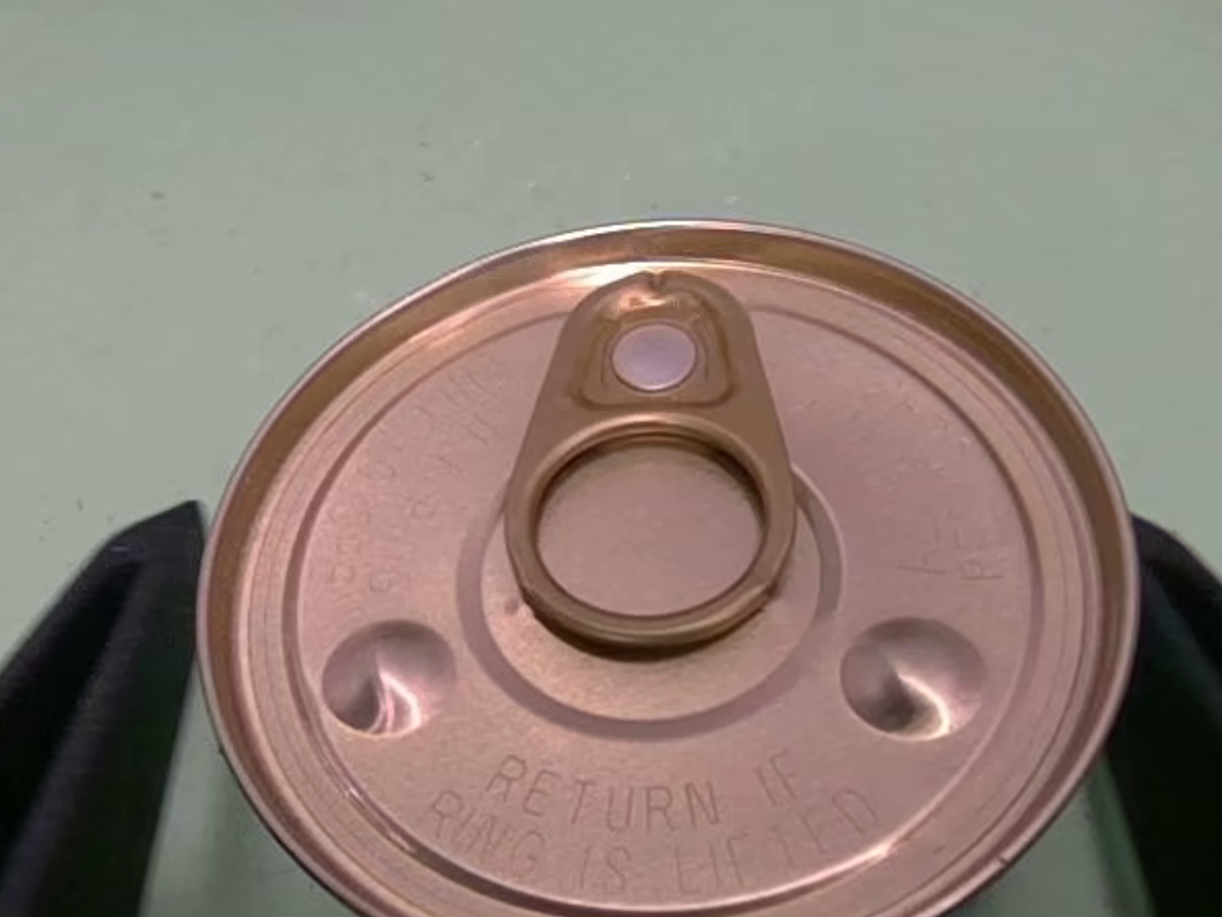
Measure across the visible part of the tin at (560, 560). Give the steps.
Physical size ≈ 6.5 cm
Edges: (295, 389), (1018, 857)
Apparent size = √((1018 - 295)² + (857 - 389)²) = 861 px
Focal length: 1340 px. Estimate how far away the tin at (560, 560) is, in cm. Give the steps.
Depth = focal length · physical size / apparent size = 1340 · 6.5 / 861 = 10.1 cm
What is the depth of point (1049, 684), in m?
0.087
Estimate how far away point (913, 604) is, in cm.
9.3
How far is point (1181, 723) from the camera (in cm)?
9.4
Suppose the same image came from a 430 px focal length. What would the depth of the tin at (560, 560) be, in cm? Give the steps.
Depth = focal length · physical size / apparent size = 430 · 6.5 / 861 = 3.2 cm
